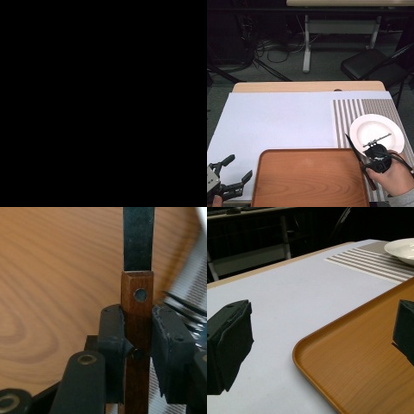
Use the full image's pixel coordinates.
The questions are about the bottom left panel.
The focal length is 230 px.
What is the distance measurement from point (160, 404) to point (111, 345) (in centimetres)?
10.5

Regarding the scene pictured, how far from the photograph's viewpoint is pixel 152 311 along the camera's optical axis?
0.299 ft

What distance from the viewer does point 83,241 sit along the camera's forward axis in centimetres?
16.5

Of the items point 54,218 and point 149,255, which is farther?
point 54,218

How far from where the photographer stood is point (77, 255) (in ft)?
0.544

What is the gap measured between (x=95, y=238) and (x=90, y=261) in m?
0.016

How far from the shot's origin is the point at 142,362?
9.1cm

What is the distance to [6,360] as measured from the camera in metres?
0.173

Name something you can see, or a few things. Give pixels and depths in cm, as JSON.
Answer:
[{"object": "knife", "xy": [138, 304], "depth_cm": 8.9}]

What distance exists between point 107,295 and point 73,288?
2.5 cm

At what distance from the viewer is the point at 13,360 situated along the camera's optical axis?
0.564ft

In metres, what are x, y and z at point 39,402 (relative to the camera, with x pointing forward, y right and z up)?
(0.063, -0.017, -0.025)

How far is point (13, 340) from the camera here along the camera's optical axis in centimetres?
17.2

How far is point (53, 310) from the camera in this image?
6.60 inches

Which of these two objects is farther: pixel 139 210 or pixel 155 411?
pixel 155 411

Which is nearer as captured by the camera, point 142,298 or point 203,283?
point 142,298

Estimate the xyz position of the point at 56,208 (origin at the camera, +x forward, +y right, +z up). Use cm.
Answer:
(17.0, -3.5, 7.5)

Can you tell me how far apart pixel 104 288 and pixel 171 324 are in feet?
0.280
